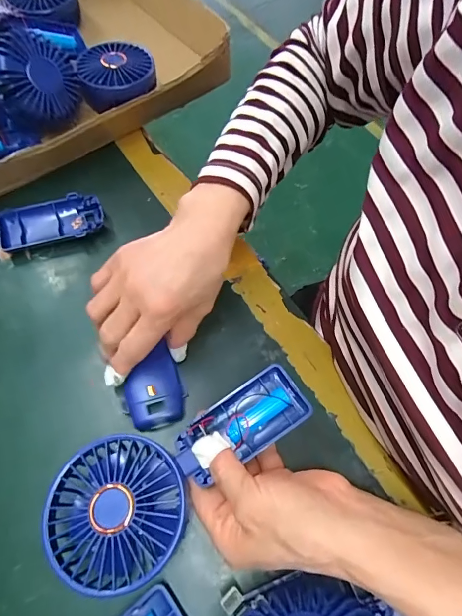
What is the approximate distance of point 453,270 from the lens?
0.643 feet

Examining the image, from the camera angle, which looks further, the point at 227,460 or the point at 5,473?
the point at 5,473

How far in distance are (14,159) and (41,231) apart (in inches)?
2.71

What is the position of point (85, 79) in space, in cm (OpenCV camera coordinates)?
(-15.9, -25.0, 41.6)

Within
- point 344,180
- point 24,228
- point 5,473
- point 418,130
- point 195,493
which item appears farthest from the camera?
point 344,180

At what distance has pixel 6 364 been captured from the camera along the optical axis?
0.321 metres

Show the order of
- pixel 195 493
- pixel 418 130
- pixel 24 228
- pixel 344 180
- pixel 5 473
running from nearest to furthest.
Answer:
pixel 418 130 → pixel 195 493 → pixel 5 473 → pixel 24 228 → pixel 344 180

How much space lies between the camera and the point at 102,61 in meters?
0.429

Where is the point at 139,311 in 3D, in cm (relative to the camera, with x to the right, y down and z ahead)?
(-6.3, 0.3, 26.3)

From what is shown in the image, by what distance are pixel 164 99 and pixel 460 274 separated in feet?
1.217

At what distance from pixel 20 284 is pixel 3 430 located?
0.131 metres

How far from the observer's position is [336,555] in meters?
0.194

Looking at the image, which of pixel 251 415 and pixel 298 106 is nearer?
pixel 251 415

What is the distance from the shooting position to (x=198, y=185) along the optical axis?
290mm

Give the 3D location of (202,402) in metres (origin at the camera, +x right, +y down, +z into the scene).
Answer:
(-0.023, 0.076, 0.308)

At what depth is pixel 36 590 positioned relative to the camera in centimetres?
24.9

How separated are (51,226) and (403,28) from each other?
32.4 cm

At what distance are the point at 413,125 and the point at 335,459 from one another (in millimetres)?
235

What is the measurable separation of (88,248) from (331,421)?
10.82 inches

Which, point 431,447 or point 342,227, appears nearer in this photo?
point 431,447

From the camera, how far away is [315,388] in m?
0.314

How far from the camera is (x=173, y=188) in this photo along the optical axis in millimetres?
410

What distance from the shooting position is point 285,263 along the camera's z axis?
1269mm
